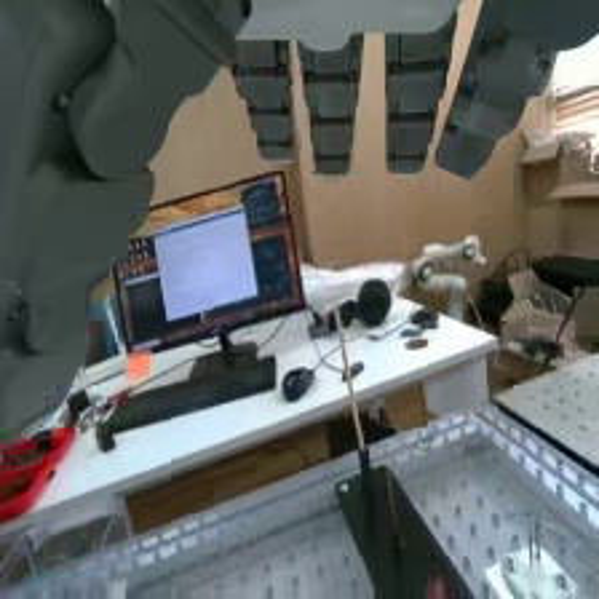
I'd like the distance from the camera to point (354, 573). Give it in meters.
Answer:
0.338
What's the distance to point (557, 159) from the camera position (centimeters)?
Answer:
270.6
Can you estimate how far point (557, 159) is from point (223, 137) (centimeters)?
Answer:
247.1
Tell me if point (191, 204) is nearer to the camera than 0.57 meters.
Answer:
no
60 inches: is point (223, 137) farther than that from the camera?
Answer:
yes
